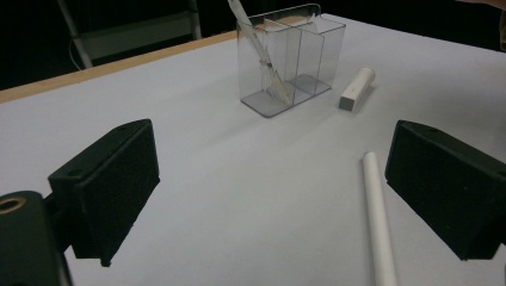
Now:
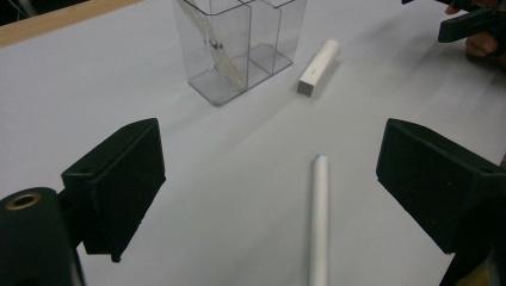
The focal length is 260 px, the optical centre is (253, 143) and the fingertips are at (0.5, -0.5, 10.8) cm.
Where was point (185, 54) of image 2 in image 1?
[240, 77]
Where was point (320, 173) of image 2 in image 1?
[371, 166]
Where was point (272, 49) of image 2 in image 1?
[313, 78]
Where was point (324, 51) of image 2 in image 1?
[360, 75]
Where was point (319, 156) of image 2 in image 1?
[367, 153]
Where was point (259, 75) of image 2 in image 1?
[303, 95]
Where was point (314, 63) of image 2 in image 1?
[353, 84]
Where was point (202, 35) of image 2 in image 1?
[258, 56]
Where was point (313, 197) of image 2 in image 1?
[366, 186]
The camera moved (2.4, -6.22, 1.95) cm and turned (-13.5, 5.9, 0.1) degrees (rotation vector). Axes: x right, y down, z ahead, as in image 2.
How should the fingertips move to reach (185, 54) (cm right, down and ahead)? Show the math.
Match in image 1: (240, 77)
Lens distortion: small
Without the rotation = (240, 77) rotated by (13.5, -5.9, -0.1) degrees = (210, 5)
Parallax in y = 5 - 54 = -49 px
Pixels from centre = 5 - 143 = -138 px
Depth = (focal length × move down - pixels from centre × move ahead) / parallax = (260 × (-6.22) - (-138) × 1.95) / (-49) = (-1617.2 - (-269.1)) / (-49) = -1348.1 / (-49) = 27.5 cm
Right of the camera = (x - centre x) × depth / focal length = (185 - 253) × 27.5 / 260 = -7.2 cm
Down from the camera = (y - centre y) × depth / focal length = (54 - 143) × 27.5 / 260 = -9.4 cm
From the fingertips = (right, down, depth) - fingertips = (-7.2, -9.4, 27.5) - (0.5, -0.5, 10.8) = (-7.7, -8.9, 16.7) cm
Is that point where the fingertips would close? no
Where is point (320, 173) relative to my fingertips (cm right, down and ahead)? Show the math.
Match in image 1: (371, 166)
Lens distortion: small
Without the rotation = (371, 166) rotated by (13.5, -5.9, -0.1) degrees = (341, 104)
Parallax in y = 104 - 173 = -69 px
Pixels from centre = 104 - 143 = -39 px
Depth = (focal length × move down - pixels from centre × move ahead) / parallax = (260 × (-6.22) - (-39) × 1.95) / (-69) = (-1617.2 - (-76.05)) / (-69) = -1541.15 / (-69) = 22.3 cm
Right of the camera = (x - centre x) × depth / focal length = (320 - 253) × 22.3 / 260 = 5.7 cm
Down from the camera = (y - centre y) × depth / focal length = (173 - 143) × 22.3 / 260 = 2.6 cm
From the fingertips = (right, down, depth) - fingertips = (5.7, 2.6, 22.3) - (0.5, -0.5, 10.8) = (5.2, 3.1, 11.5) cm
Is that point where the fingertips would close? no
